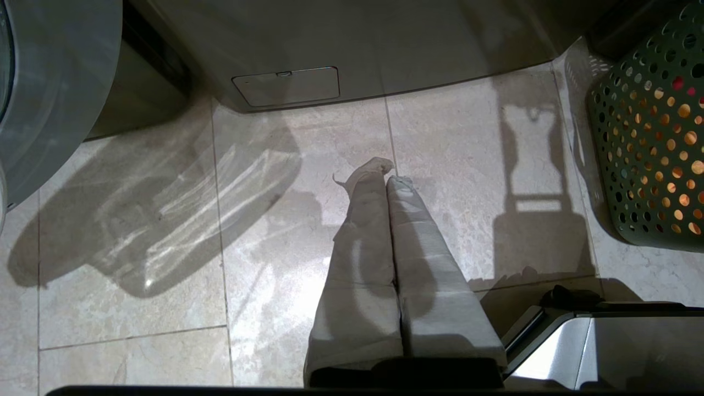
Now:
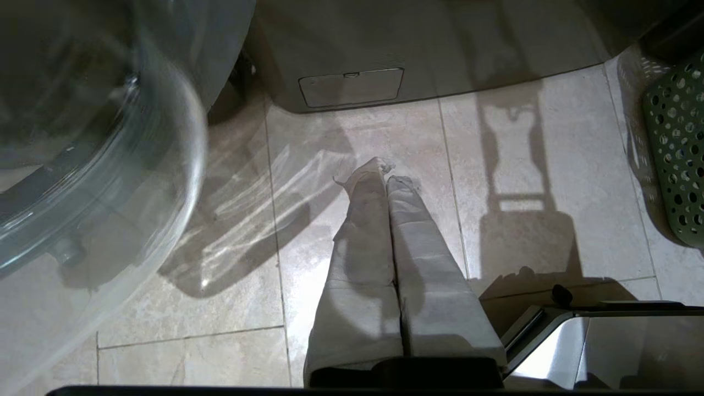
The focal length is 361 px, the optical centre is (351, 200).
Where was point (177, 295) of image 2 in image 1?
[121, 295]
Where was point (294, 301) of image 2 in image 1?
[237, 300]
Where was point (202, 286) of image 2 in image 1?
[146, 286]
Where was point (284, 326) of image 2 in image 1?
[226, 326]
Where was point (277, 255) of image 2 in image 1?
[221, 254]
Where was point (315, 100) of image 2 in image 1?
[260, 99]
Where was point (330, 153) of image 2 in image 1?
[276, 153]
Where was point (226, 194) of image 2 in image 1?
[172, 194]
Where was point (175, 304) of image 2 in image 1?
[118, 305]
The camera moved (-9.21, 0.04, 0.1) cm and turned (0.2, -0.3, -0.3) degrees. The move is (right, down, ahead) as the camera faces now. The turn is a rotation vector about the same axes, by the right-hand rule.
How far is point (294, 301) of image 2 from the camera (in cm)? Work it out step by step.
Match in image 1: (237, 300)
Lens distortion: small
Corrected for the turn = (237, 300) rotated by (-0.2, 0.3, 0.3) degrees = (238, 301)
Disparity in x = 238 − 294 = -56 px
Pixels from centre = 238 − 351 = -113 px
Depth = (focal length × move right − pixels from centre × move ahead) / disparity = (361 × (-9.21) − (-113) × 0.1) / (-56) = (-3324.81 − (-11.3)) / (-56) = -3313.51 / (-56) = 59.2 cm
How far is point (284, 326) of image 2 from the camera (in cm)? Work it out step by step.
Match in image 1: (226, 326)
Lens distortion: small
Corrected for the turn = (226, 326) rotated by (-0.2, 0.3, 0.3) degrees = (227, 327)
Disparity in x = 227 − 284 = -57 px
Pixels from centre = 227 − 351 = -124 px
Depth = (focal length × move right − pixels from centre × move ahead) / disparity = (361 × (-9.21) − (-124) × 0.1) / (-57) = (-3324.81 − (-12.4)) / (-57) = -3312.41 / (-57) = 58.1 cm
